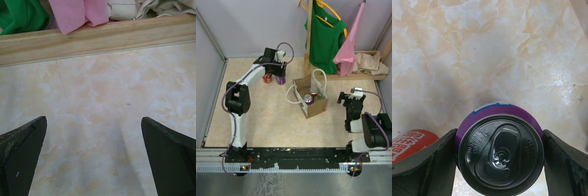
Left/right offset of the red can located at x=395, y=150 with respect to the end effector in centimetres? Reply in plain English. Close to 9 cm left.
